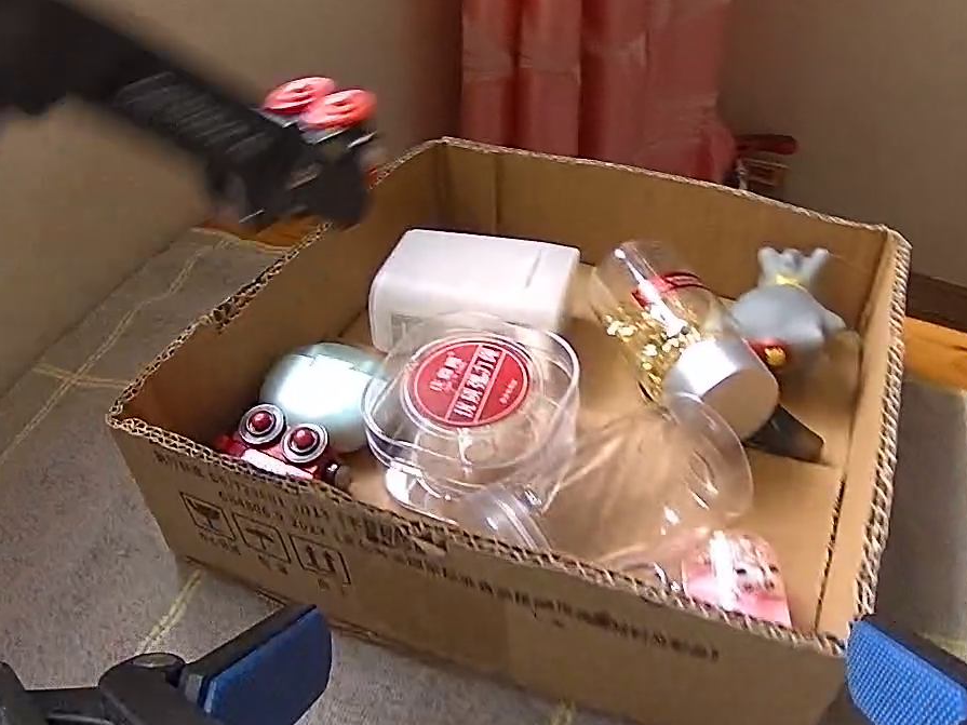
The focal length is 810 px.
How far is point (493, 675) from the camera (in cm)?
26.7
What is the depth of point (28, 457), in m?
0.319
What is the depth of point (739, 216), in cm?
38.3
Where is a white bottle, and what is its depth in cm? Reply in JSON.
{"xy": [435, 270], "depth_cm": 33.9}
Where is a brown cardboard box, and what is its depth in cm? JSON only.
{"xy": [604, 641], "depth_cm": 21.9}
